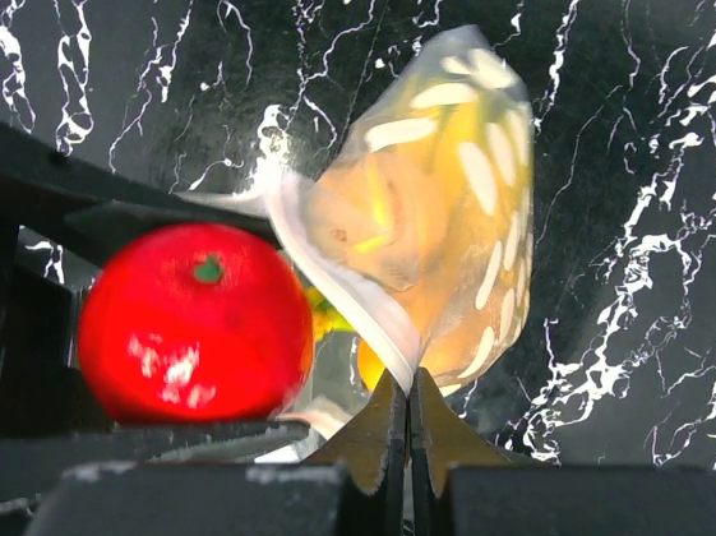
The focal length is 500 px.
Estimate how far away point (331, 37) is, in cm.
36.5
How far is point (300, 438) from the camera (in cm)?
17.2
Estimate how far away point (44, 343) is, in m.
0.19
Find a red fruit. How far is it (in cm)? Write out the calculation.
Location: (197, 318)
Endpoints: (79, 322), (310, 322)
Span in the image = 310 - 79 = 231 px
Actual span: about 7.1 cm
Depth = focal length * actual span / span in the image = 500 * 7.1 / 231 = 15.4 cm
